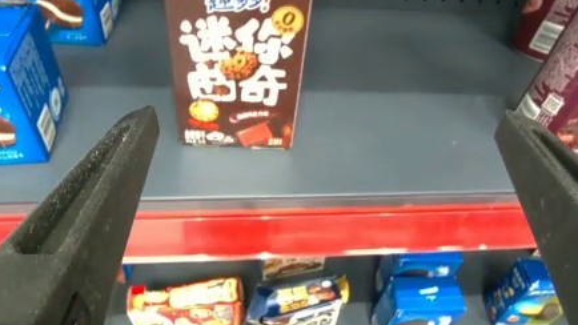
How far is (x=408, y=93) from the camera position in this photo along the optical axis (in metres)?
0.425

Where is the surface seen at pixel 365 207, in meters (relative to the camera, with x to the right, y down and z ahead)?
(0.059, 0.034, 0.335)

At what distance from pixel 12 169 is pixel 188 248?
0.464ft

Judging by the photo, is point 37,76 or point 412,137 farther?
point 412,137

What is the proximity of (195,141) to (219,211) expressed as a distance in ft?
0.206

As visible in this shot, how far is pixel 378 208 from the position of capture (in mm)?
336

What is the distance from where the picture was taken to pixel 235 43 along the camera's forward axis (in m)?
0.282

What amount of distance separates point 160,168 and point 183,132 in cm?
3.3

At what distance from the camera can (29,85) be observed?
0.294 m

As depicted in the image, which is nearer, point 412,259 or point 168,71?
point 168,71

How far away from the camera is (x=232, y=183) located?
331mm

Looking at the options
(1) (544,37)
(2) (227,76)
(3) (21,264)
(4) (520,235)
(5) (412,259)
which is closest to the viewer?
(3) (21,264)

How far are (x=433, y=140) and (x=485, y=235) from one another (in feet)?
0.297

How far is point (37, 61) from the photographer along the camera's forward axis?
0.308m

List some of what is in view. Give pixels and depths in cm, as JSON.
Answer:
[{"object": "brown box", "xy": [236, 43], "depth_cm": 28.2}]

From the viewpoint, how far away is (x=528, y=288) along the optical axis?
0.653m

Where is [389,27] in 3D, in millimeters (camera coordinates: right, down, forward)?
(118, -159, 504)

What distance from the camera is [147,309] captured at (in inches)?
23.28
